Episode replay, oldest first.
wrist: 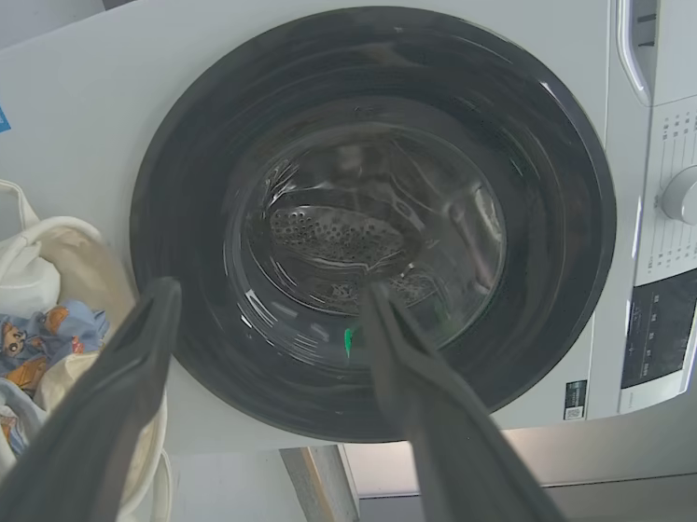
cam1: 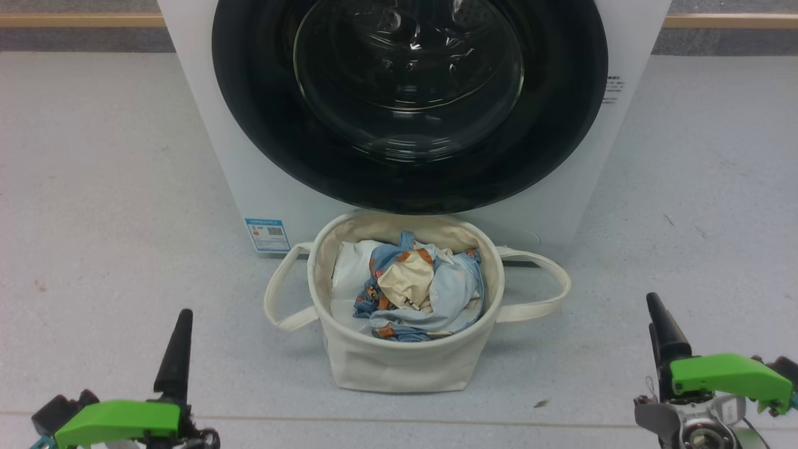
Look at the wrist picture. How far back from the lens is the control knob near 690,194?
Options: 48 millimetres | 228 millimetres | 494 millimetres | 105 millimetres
494 millimetres
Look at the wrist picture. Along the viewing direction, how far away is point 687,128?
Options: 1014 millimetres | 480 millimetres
480 millimetres
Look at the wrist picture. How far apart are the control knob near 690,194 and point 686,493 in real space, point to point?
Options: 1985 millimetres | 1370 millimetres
1985 millimetres
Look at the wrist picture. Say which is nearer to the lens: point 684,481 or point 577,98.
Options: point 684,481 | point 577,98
point 577,98
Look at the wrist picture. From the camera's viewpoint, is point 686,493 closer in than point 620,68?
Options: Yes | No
No
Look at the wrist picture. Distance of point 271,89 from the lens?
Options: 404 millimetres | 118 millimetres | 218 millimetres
404 millimetres
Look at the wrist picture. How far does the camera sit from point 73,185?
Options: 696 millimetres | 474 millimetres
474 millimetres
